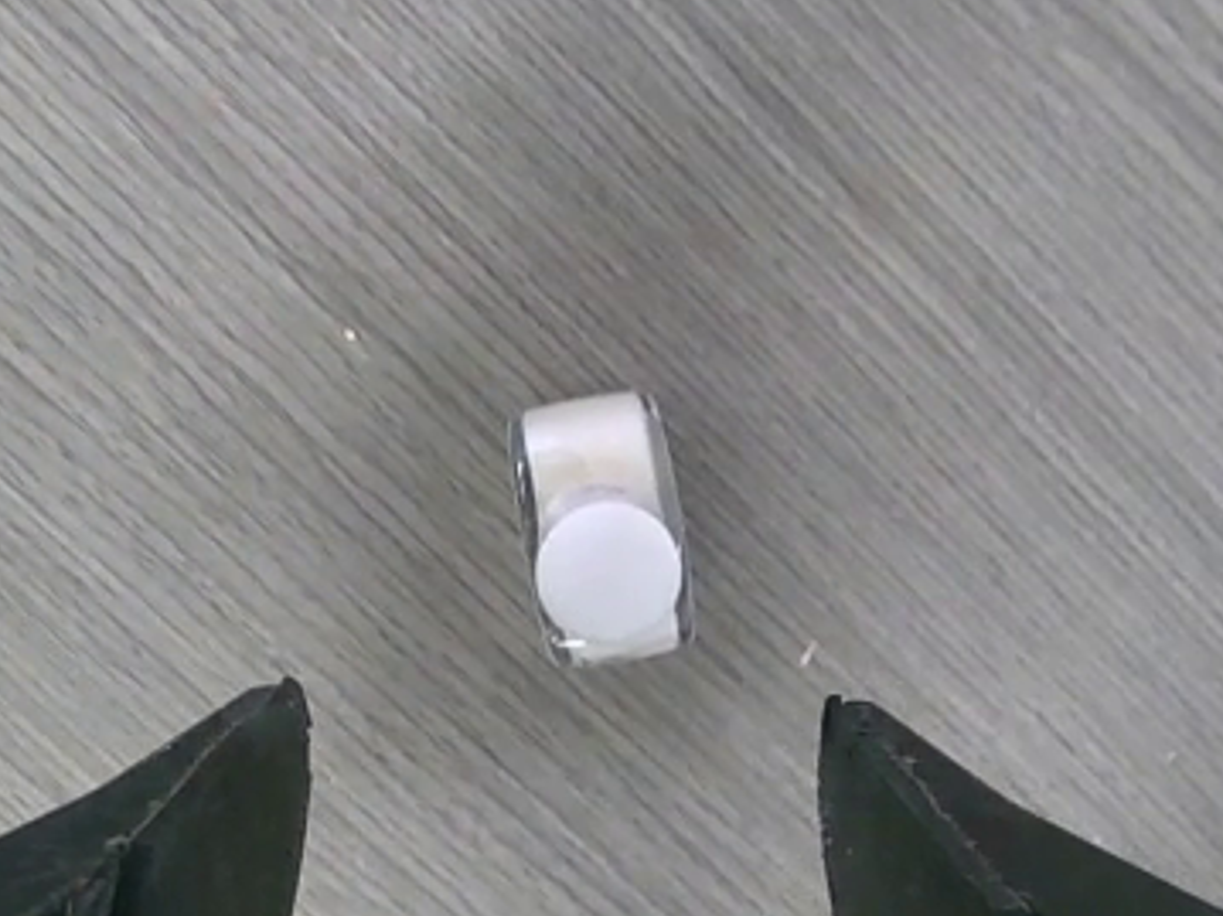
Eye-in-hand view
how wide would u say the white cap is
0.015 m.
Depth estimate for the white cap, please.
0.139 m.
